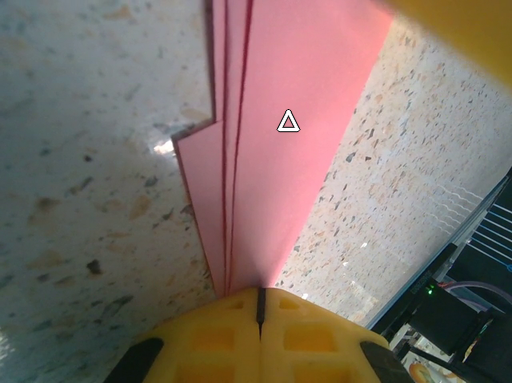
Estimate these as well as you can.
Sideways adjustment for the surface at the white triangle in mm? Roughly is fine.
5 mm to the right

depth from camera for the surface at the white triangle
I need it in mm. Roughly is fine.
64 mm

